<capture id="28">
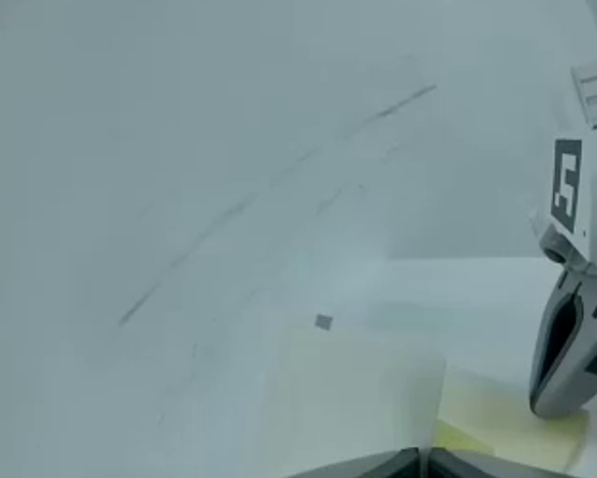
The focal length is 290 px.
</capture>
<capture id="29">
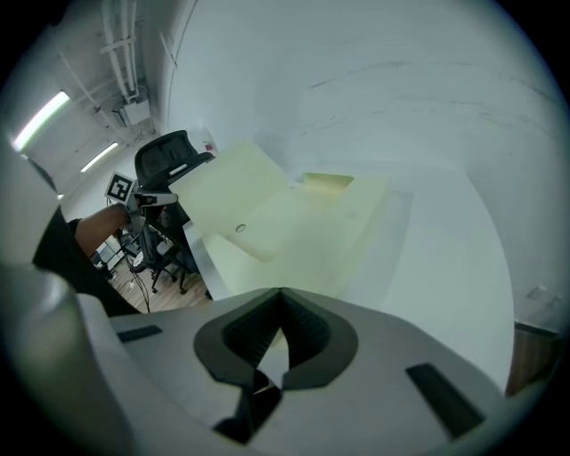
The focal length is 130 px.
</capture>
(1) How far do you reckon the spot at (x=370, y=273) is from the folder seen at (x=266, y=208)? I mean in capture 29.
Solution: 0.294 m
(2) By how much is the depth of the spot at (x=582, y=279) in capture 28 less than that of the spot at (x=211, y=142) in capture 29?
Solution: 1.029 m
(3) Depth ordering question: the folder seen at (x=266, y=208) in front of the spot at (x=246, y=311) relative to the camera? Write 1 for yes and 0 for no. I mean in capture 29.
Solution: 0
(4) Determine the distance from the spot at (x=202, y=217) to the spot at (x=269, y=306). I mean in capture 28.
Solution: 0.218 m
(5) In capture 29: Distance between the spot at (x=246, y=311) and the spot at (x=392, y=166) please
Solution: 0.510 m
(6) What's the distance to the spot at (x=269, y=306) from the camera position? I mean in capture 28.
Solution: 0.620 m
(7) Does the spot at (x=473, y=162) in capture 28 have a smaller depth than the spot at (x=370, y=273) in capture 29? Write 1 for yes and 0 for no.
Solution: 0
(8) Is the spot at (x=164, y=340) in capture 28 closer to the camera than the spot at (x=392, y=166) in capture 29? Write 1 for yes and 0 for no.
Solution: 0
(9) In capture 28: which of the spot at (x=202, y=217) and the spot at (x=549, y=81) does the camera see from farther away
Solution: the spot at (x=549, y=81)
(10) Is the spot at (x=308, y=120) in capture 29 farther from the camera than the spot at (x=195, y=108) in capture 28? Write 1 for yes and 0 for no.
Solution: 0
